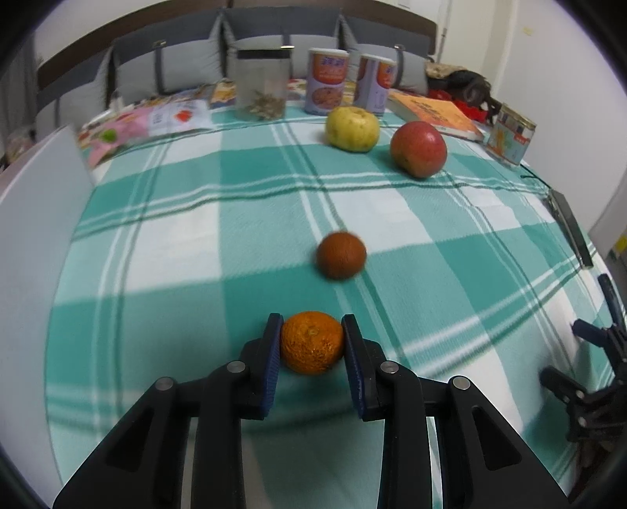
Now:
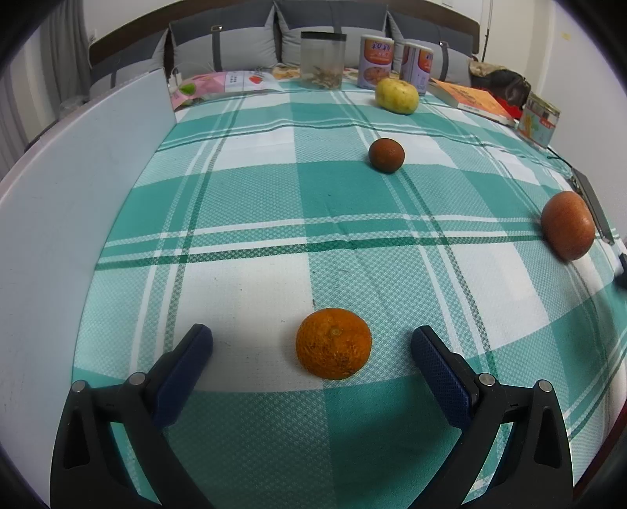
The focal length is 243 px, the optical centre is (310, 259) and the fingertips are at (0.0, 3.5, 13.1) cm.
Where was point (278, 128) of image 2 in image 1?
[200, 205]
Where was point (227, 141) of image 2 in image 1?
[141, 231]
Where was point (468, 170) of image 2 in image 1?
[444, 240]
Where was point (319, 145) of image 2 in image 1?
[250, 238]
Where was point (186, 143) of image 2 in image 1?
[100, 229]
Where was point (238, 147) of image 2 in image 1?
[152, 246]
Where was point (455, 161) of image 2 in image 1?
[428, 228]
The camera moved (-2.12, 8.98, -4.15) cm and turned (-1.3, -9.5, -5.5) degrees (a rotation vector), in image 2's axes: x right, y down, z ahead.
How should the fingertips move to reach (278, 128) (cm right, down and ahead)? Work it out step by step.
Same point in image 1: (200, 205)
Lens distortion: too large to triangulate
Depth by eye ≈ 24.9 cm
Right of the camera ≈ -3.7 cm
Down from the camera ≈ -15.1 cm
From the fingertips = (right, down, depth) - fingertips = (-3.7, -15.1, 24.9) - (0.0, 3.5, 13.1) = (-3.7, -18.6, 11.8) cm
Is that point where the fingertips would close? no
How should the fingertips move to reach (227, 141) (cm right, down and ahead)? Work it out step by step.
Same point in image 1: (141, 231)
Lens distortion: too large to triangulate
Depth by eye ≈ 23.5 cm
Right of the camera ≈ -9.2 cm
Down from the camera ≈ -13.0 cm
From the fingertips = (right, down, depth) - fingertips = (-9.2, -13.0, 23.5) - (0.0, 3.5, 13.1) = (-9.2, -16.5, 10.4) cm
Is that point where the fingertips would close? no
